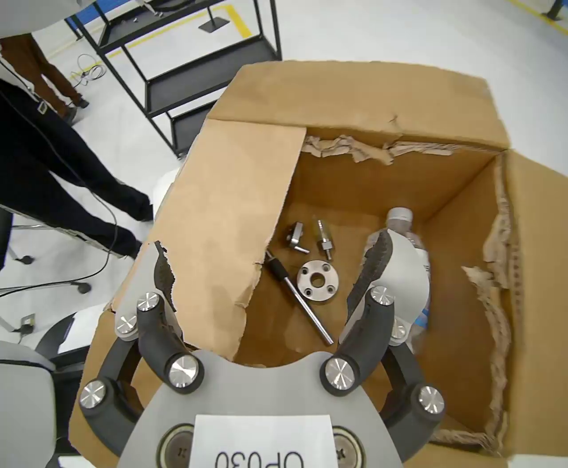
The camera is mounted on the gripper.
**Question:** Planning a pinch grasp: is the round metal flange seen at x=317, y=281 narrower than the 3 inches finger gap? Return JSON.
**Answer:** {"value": true}

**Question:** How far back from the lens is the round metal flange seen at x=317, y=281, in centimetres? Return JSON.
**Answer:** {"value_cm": 31.0}

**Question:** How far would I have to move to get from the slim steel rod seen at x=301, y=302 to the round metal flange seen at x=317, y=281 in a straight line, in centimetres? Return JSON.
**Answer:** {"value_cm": 3.9}

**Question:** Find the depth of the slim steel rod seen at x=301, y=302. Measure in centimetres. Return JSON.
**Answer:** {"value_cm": 29.3}

